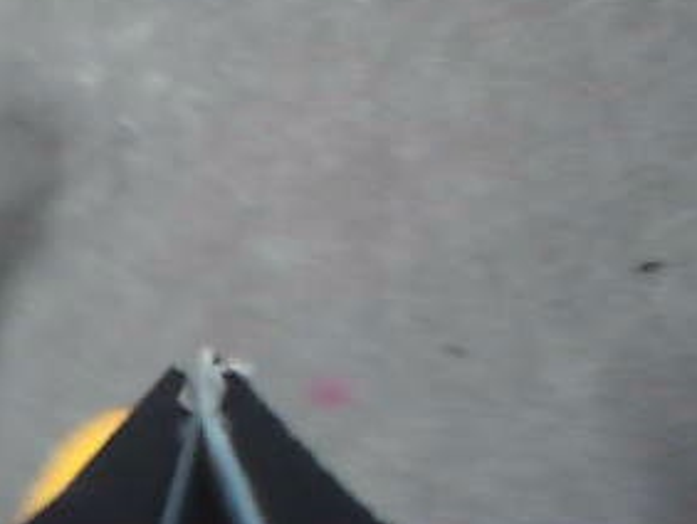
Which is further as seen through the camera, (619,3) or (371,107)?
(371,107)

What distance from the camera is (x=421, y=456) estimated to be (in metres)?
0.277

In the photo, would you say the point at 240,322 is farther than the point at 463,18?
No

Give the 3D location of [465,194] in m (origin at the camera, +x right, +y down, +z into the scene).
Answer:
(0.034, -0.020, 0.335)

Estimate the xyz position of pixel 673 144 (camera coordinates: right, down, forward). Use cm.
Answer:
(8.6, -3.2, 31.1)

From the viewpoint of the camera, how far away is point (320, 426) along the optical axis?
298 mm

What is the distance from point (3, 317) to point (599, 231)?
21.9 centimetres

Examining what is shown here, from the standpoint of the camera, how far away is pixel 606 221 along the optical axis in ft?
0.991

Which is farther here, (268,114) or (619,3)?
(268,114)

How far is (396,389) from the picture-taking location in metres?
0.295

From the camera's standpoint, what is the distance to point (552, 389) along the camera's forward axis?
10.77 inches

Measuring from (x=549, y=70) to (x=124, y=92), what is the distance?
0.207m

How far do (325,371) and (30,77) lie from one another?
1.010 feet

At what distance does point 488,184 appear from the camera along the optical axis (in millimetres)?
333

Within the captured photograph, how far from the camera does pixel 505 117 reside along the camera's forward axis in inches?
13.81

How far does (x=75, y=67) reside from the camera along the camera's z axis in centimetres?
52.7

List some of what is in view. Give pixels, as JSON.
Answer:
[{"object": "corn", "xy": [70, 458]}]

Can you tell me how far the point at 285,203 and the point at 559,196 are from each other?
0.316 feet
